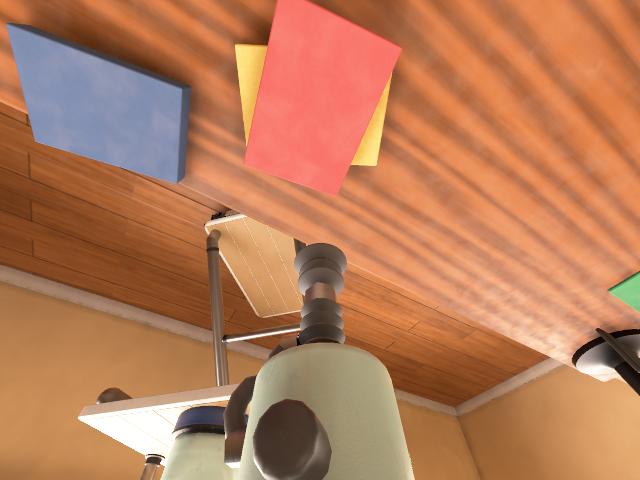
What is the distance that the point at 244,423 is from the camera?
0.245ft

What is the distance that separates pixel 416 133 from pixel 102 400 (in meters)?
0.900

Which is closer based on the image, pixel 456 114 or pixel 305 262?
pixel 305 262

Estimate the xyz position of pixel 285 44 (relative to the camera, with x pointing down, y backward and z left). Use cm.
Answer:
(-24.3, -32.7, 4.3)

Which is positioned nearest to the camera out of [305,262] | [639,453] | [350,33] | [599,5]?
[305,262]

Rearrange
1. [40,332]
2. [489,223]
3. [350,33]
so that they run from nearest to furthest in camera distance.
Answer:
1. [350,33]
2. [489,223]
3. [40,332]

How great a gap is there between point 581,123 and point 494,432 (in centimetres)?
291.4

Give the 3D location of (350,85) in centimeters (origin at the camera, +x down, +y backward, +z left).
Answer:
(-20.7, -35.3, -4.1)

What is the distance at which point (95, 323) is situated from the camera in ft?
5.402

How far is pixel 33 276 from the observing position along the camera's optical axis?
5.349 feet

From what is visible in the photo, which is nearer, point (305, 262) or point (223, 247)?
point (305, 262)

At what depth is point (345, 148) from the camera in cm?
40.0

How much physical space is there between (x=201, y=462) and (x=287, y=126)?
24.46 inches

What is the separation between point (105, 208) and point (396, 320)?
1.913 meters

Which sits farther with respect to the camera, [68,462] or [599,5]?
[68,462]

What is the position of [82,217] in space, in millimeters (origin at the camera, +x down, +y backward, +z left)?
(-120, -1404, 1266)

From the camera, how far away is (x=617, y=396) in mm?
1809

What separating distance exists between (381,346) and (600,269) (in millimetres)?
1664

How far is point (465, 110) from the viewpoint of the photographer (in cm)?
43.5

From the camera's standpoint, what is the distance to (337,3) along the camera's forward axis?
35.8 cm

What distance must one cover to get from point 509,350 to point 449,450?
106.6 cm

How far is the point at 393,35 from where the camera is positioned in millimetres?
378

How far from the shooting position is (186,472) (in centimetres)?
48.7
